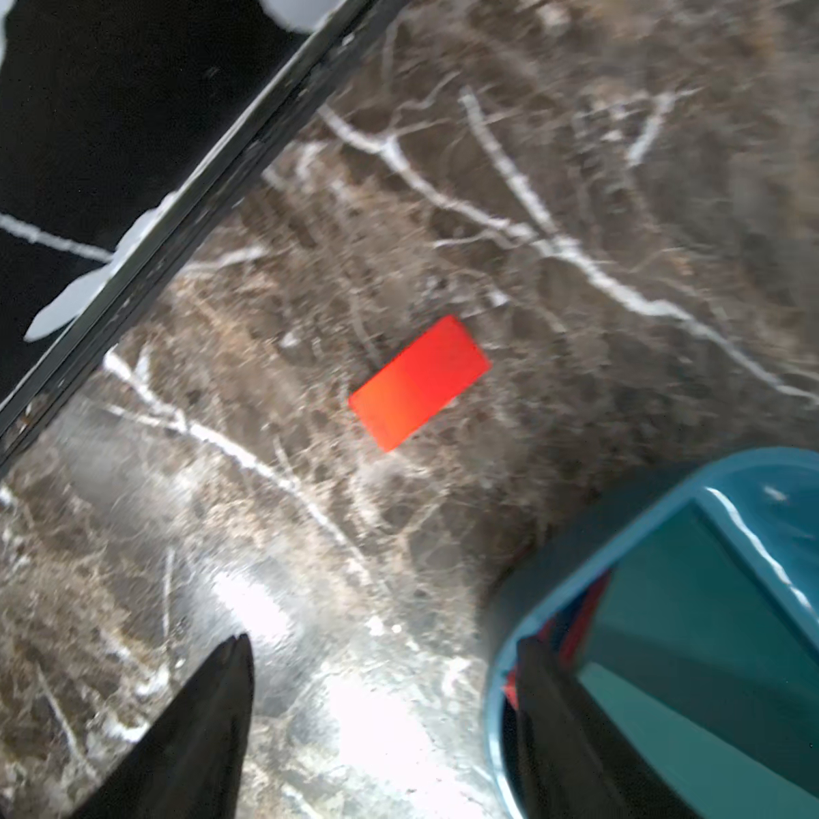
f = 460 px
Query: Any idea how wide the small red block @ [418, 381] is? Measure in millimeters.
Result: Approx. 30 millimeters.
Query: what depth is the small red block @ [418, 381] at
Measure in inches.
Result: Approx. 7.9 inches.
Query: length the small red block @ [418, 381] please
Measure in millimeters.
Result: Approx. 59 millimeters.
